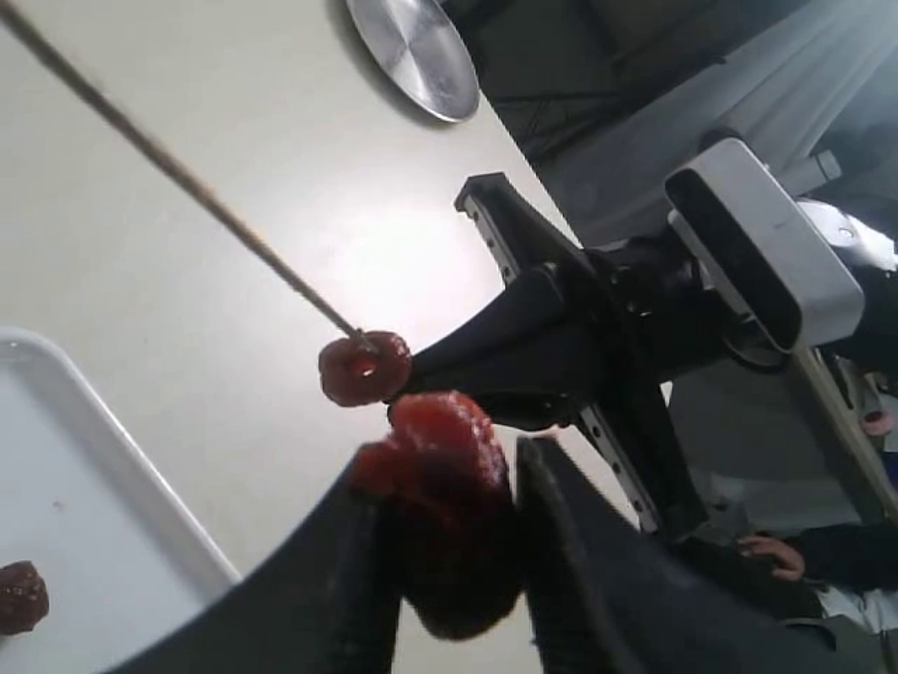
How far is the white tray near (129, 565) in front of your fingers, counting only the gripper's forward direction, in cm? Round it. 17
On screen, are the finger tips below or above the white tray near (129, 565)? above
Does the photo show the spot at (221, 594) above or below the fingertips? below
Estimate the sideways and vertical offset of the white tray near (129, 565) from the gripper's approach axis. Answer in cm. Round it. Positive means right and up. (-15, -16)
